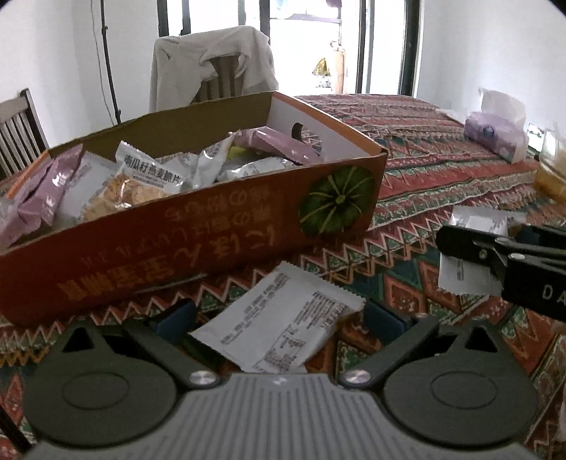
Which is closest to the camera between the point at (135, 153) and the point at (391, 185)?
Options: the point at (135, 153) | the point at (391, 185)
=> the point at (135, 153)
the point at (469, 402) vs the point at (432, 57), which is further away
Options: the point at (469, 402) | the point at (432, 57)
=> the point at (432, 57)
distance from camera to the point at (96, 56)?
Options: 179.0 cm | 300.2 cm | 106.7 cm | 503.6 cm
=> 106.7 cm
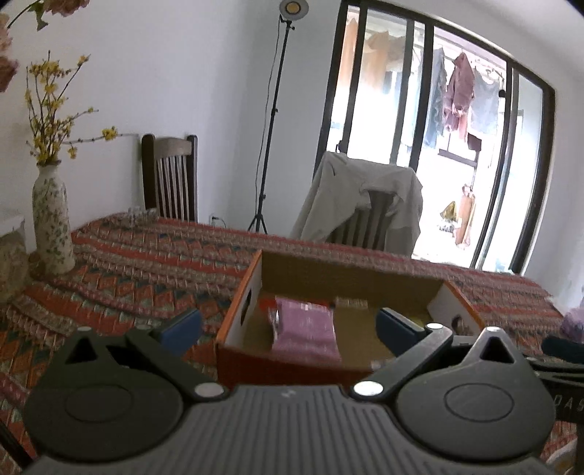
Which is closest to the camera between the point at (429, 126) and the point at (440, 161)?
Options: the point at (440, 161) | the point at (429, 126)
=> the point at (429, 126)
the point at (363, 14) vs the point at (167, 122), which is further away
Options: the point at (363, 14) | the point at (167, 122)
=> the point at (363, 14)
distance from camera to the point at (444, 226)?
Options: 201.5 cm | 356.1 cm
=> 356.1 cm
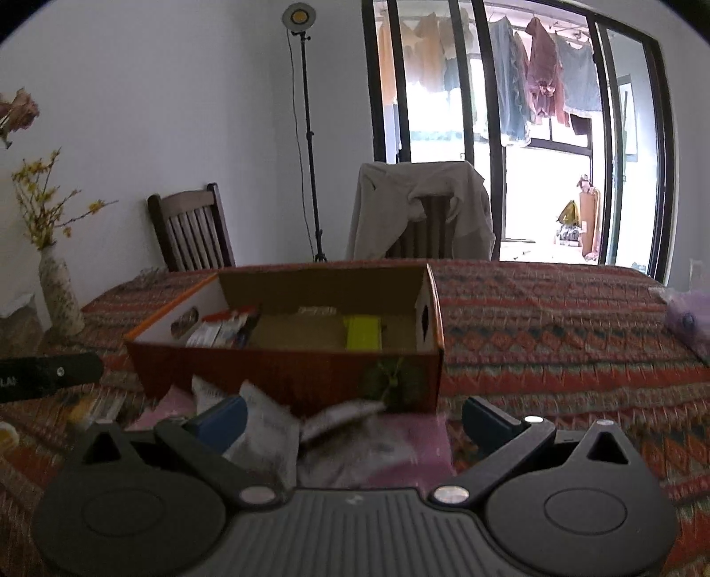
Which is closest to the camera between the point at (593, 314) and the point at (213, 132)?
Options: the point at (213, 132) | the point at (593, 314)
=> the point at (593, 314)
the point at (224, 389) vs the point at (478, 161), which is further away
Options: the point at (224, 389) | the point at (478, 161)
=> the point at (478, 161)
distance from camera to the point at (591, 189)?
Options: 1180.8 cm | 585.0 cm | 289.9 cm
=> 289.9 cm
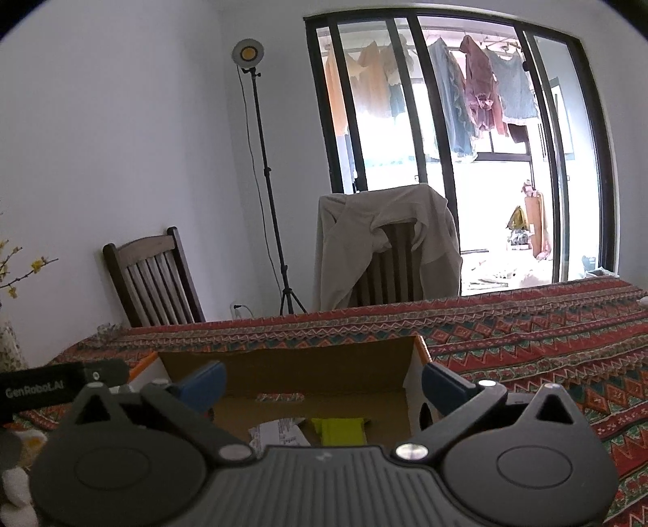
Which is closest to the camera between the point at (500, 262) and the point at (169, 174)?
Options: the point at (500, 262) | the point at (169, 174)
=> the point at (169, 174)
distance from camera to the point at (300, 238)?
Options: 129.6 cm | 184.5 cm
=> 184.5 cm
